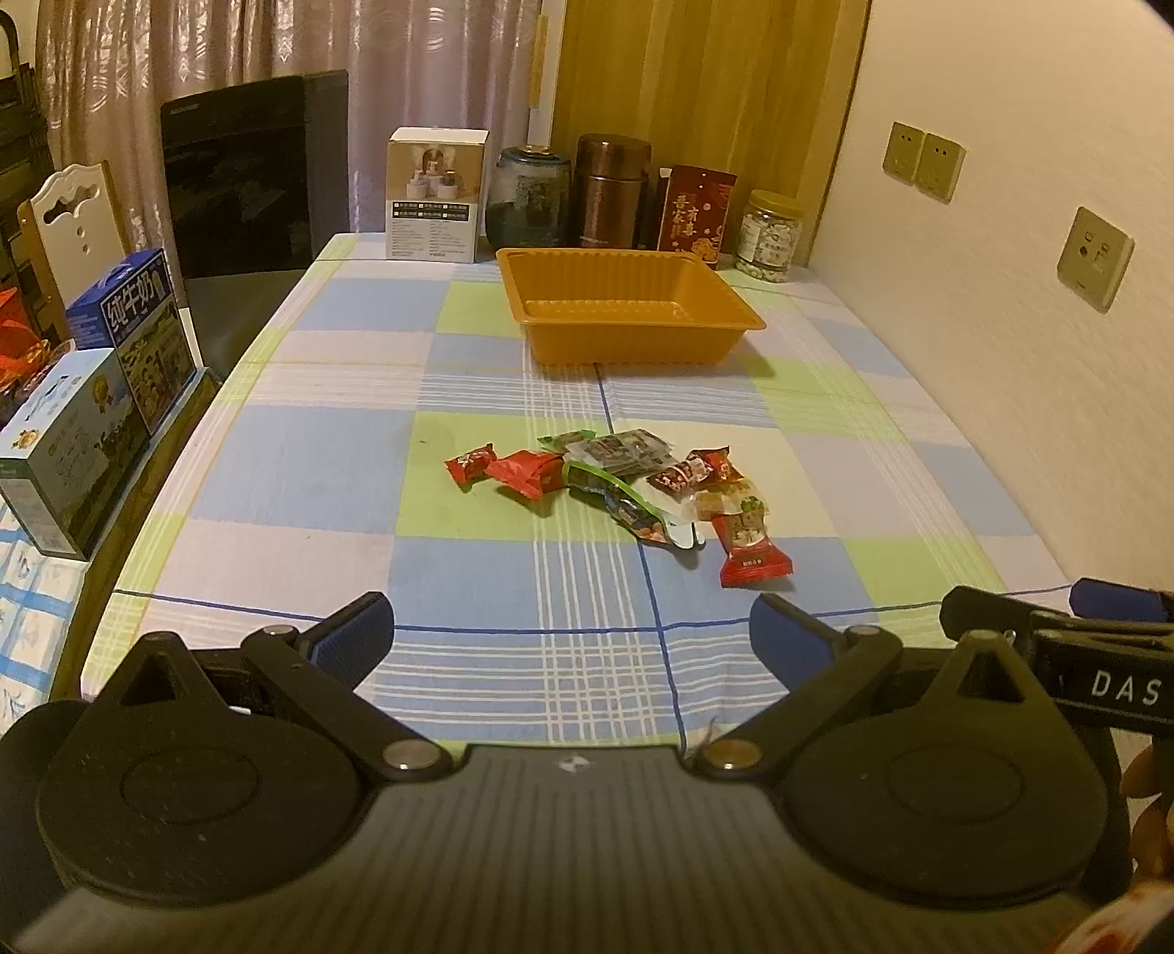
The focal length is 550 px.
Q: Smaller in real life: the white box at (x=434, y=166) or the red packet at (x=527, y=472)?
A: the red packet
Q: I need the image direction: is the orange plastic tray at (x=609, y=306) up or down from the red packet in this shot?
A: up
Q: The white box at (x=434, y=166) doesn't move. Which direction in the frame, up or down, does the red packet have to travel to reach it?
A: up
